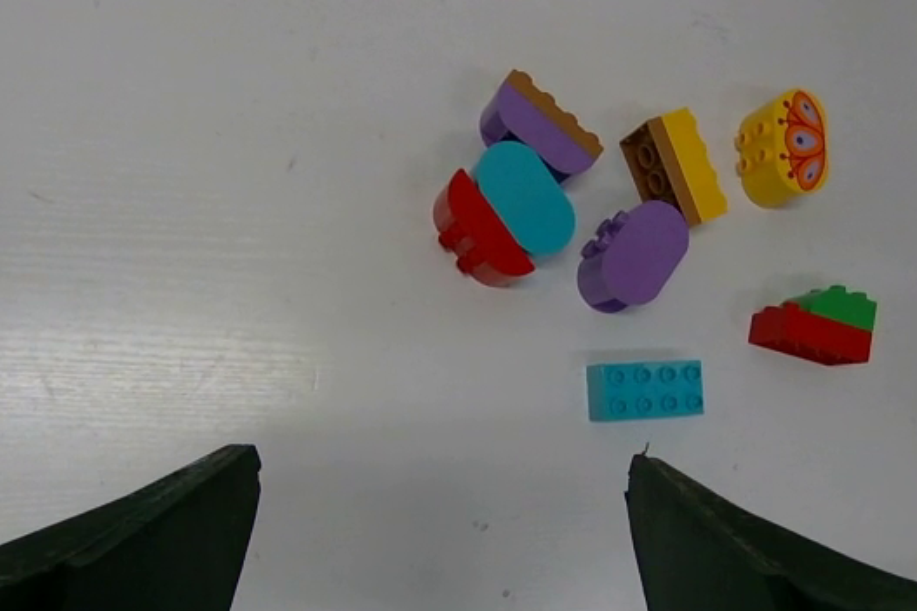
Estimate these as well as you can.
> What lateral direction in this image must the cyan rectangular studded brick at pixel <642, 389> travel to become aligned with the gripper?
left
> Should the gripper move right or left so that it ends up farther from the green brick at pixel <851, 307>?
left
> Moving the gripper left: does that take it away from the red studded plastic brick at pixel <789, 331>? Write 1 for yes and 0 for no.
1
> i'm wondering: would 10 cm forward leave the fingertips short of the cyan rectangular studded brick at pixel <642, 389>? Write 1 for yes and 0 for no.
1
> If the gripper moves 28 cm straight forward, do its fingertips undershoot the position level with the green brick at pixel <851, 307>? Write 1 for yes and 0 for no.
0
